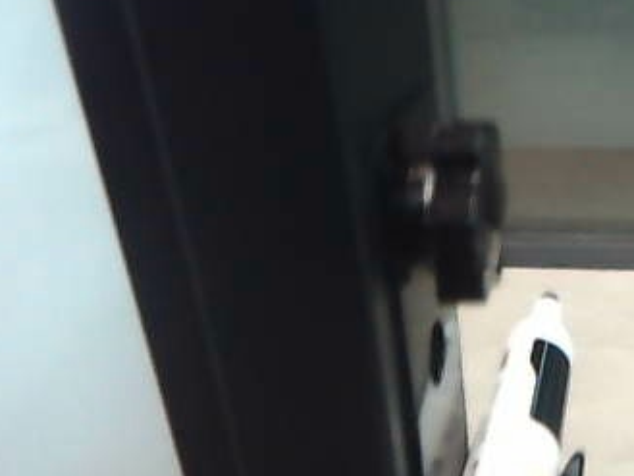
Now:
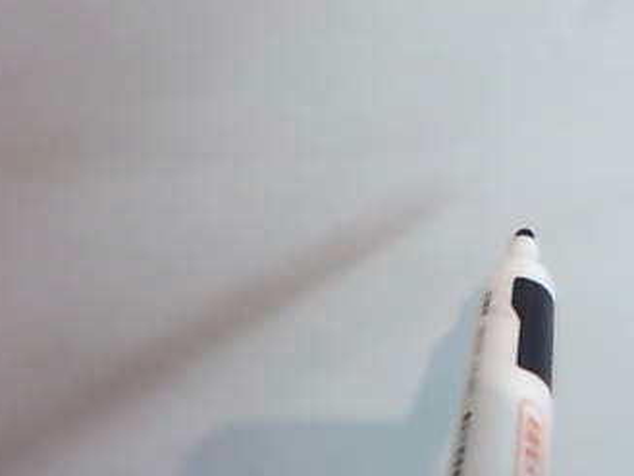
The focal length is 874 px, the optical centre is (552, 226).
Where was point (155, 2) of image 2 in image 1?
out of view
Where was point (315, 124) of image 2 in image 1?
out of view
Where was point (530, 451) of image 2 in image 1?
moved
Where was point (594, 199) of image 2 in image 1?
out of view
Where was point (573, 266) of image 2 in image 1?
out of view
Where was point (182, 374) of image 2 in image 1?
out of view
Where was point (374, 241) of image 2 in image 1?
out of view
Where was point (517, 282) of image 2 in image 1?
moved
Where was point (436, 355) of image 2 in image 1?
out of view
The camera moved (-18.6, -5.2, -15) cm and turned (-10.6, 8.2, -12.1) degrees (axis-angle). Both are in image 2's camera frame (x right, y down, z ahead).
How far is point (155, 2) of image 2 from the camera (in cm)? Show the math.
Same point in image 1: out of view, so can't triangulate
Estimated depth ≈ 21.7 cm
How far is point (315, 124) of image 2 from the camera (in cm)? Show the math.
Same point in image 1: out of view, so can't triangulate
Estimated depth ≈ 23.4 cm
